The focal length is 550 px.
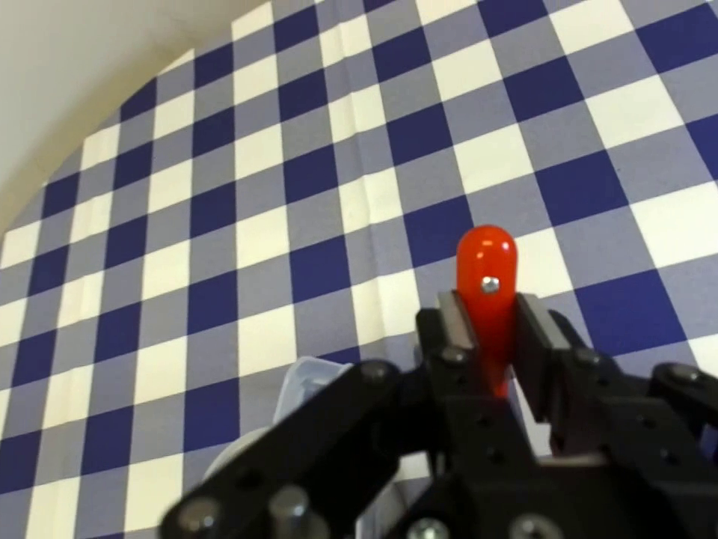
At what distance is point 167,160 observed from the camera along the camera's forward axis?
1.642 feet

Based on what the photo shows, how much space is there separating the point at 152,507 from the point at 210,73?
0.38 meters

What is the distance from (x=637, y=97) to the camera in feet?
1.10

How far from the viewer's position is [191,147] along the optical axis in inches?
19.44

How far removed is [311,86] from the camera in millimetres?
462

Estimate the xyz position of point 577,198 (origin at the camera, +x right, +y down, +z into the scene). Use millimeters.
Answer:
(131, -43, 324)

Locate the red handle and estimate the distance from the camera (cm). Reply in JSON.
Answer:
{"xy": [488, 263], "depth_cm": 15.8}

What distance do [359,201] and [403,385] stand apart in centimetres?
28.2

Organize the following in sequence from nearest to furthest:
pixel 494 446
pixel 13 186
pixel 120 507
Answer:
pixel 494 446 < pixel 120 507 < pixel 13 186

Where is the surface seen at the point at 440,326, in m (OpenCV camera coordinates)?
(0.023, 0.016, 0.152)

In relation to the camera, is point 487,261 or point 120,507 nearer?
point 487,261

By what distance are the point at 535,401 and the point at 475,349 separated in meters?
0.02

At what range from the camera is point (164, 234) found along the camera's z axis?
46.0cm

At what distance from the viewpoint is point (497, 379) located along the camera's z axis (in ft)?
0.54

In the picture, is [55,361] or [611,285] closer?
[611,285]

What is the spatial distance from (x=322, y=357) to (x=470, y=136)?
0.590 feet

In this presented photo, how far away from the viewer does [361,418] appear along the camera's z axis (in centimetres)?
10.5

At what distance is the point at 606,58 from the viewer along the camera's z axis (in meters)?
0.35
